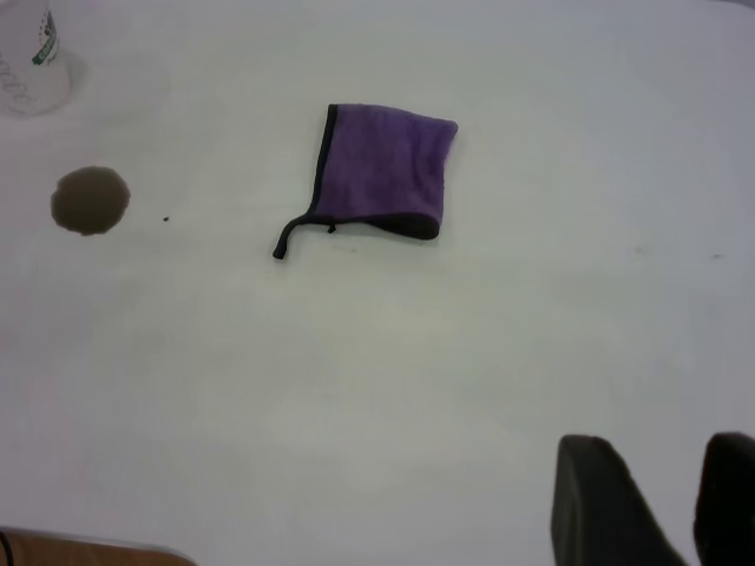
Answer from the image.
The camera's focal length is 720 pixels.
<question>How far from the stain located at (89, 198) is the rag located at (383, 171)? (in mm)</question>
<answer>My estimate is 235 mm.</answer>
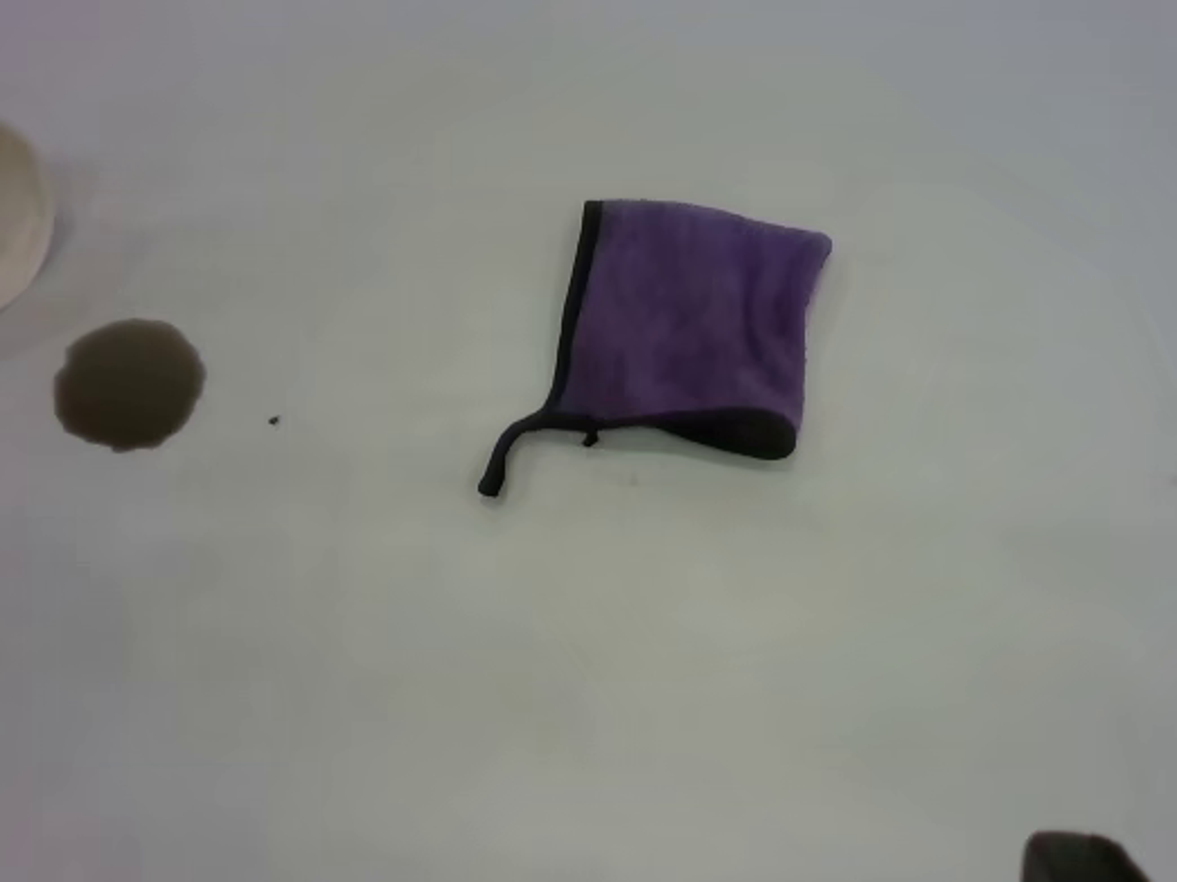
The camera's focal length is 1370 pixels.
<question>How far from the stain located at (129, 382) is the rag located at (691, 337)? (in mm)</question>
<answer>My estimate is 234 mm.</answer>
